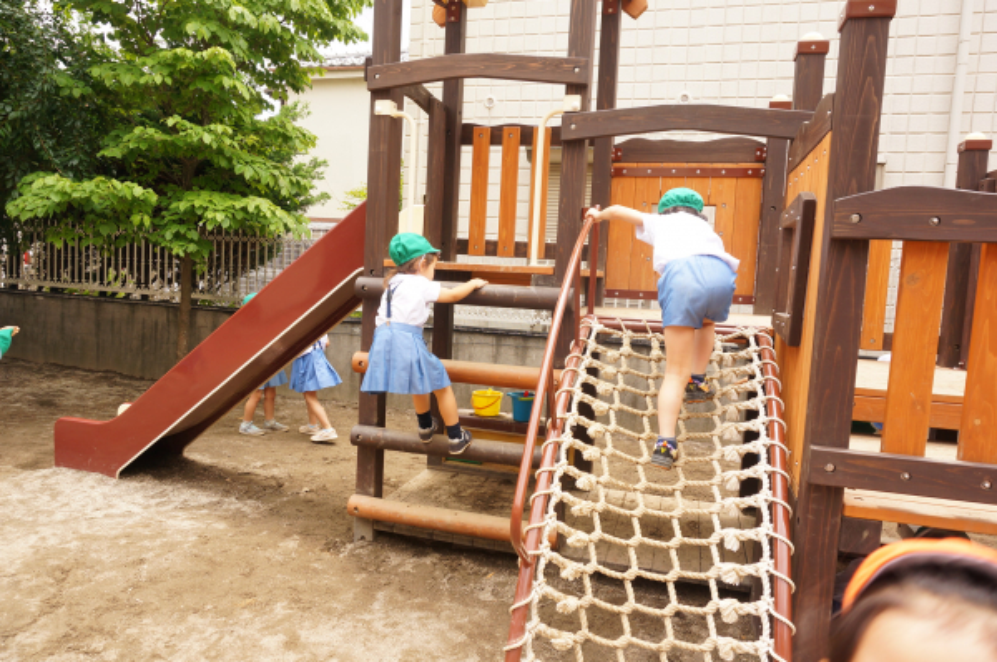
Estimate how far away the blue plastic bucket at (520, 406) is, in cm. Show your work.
Edge pixels: (521, 391), (521, 422)
Real span ≈ 25.1 cm
Span in pixels = 422 - 391 = 31 px
Focal length ≈ 660 px
Distance from the camera = focal length × real span / span in pixels = 660 × 25.1 / 31 = 534.4 cm
